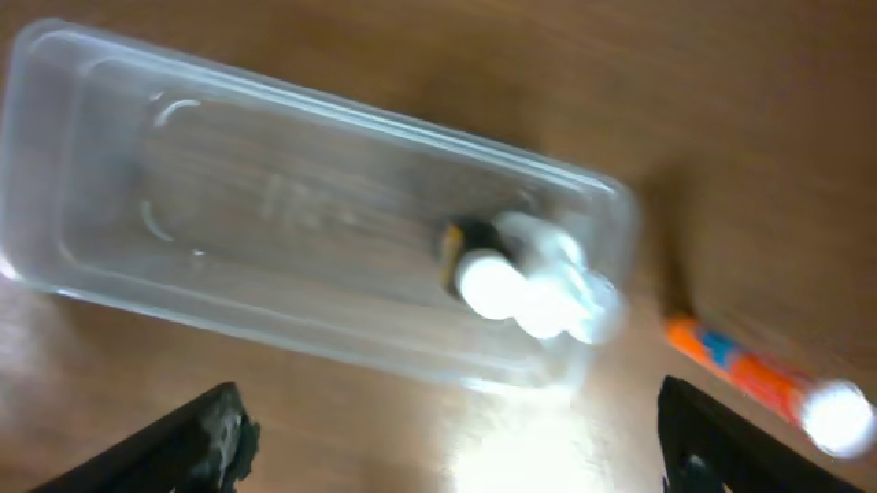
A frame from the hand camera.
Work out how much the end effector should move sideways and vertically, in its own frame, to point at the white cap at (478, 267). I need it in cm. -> Move 2.1 centimeters to the right and 3.0 centimeters down.
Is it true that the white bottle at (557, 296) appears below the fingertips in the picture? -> No.
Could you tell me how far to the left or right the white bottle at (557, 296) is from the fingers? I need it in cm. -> Something like 6.1 centimeters to the right.
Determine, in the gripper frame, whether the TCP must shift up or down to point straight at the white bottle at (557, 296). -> The gripper should go down.
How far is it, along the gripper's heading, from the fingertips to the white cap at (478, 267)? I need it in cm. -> Still 12.3 centimeters.
